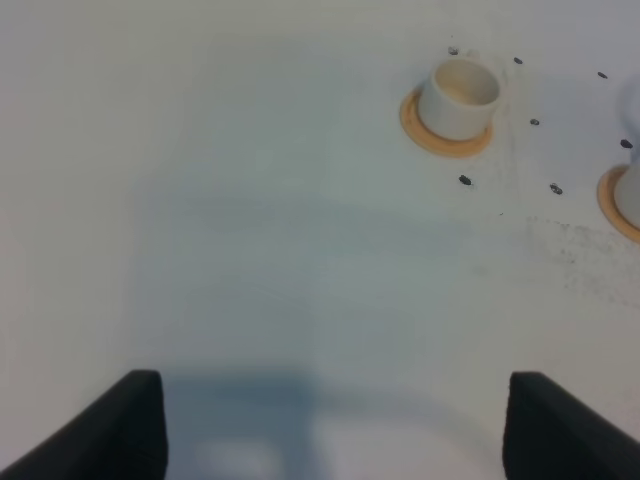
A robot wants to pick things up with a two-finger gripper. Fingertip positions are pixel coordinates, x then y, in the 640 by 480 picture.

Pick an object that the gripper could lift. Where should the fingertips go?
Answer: [[407, 92], [501, 129]]

